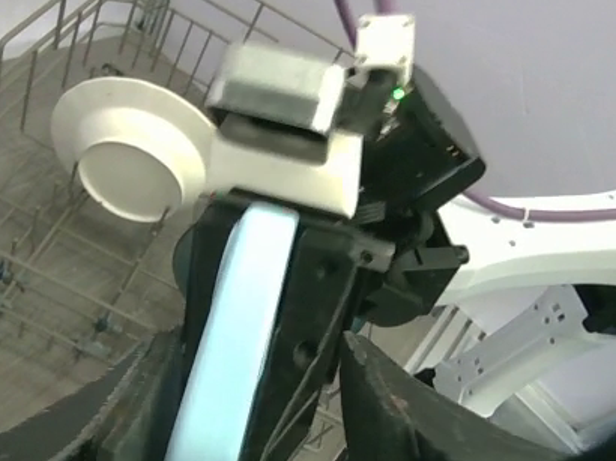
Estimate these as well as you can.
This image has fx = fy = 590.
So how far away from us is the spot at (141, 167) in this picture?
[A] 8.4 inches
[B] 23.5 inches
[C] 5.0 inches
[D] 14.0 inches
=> [B]
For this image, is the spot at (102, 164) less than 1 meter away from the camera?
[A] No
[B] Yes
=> [B]
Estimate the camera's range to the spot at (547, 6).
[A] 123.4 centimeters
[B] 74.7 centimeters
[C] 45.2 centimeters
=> [B]
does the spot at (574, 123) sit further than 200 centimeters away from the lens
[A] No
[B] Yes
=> [A]
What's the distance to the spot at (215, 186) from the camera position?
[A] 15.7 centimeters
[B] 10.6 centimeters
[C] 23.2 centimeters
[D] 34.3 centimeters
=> [C]
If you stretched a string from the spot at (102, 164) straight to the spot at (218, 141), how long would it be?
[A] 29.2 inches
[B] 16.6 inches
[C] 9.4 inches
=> [B]
